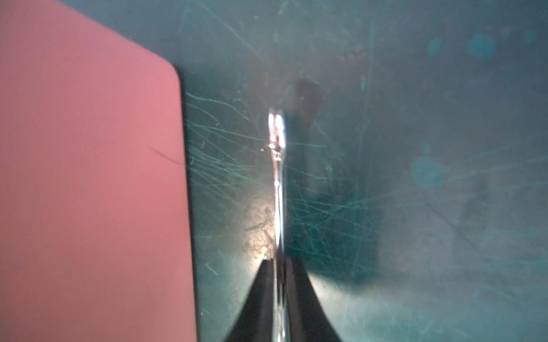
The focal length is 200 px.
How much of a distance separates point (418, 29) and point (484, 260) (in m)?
0.091

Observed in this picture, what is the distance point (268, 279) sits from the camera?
0.073 metres

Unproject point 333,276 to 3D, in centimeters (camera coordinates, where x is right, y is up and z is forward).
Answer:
(2.9, -4.8, 9.7)

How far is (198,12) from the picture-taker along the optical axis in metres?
0.089

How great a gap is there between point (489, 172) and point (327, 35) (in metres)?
0.080

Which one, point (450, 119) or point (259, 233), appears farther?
point (259, 233)

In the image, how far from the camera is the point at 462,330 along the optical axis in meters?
0.088

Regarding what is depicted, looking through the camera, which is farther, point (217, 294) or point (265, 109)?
point (217, 294)

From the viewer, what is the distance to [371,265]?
3.62 inches

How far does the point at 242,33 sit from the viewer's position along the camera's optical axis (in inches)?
3.41

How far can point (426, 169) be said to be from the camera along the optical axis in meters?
0.080

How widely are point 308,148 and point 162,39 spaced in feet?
0.288

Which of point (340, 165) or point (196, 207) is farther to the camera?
point (196, 207)

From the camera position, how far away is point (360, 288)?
0.095 metres

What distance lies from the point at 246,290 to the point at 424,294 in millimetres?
80

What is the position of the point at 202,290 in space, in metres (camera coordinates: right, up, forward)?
(-0.042, -0.066, 0.118)

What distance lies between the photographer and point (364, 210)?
0.290 ft

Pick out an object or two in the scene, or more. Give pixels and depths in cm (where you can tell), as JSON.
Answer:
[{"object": "box", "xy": [87, 177]}, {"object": "thin silver wrench", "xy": [278, 177], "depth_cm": 9.4}]
